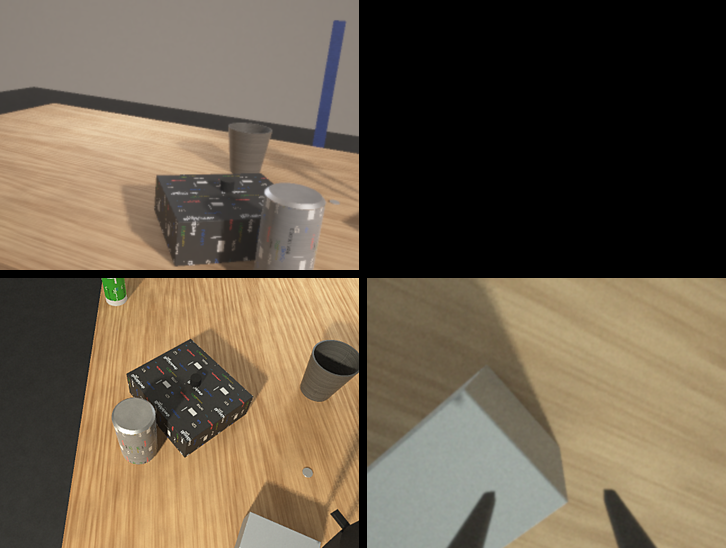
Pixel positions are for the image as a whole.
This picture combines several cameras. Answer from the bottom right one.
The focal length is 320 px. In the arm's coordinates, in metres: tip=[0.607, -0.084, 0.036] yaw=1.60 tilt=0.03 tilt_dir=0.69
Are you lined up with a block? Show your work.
Block: at (427, 502)
Where the gripper would land: (545, 422)
Error right in the image ≈ -0.043 m
Error up in the image ≈ -0.012 m
Image right, in the arm's axes = (cos(yaw), sin(yaw)) = (cos(1.60), sin(1.60)) = (-0.029, 1.000)
Image up, in the arm's axes = (-sin(yaw), cos(yaw)) = (-1.000, -0.029)
Move = error right · image right + error up · image up = -0.043 · (-0.029, 1.000) + (-0.012) · (-1.000, -0.029) = (0.013, -0.043) m
Goal = tip + move = (0.607, -0.084) + (0.013, -0.043) = (0.620, -0.127) m
Length of the move = √(0.013² + (-0.043)²) = 0.045 m
Lined up (within 0.02 m)? 0.045 ≥ 0.02, so no
